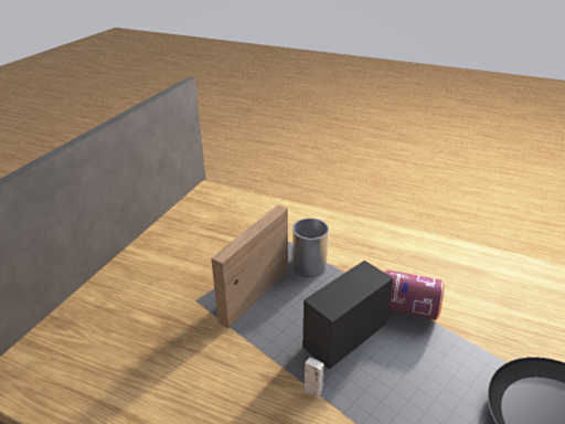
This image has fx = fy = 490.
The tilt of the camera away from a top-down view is 56 deg.
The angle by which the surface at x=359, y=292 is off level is 0 deg.
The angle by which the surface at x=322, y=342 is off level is 90 deg.
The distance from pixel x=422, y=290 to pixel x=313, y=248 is 219 millimetres.
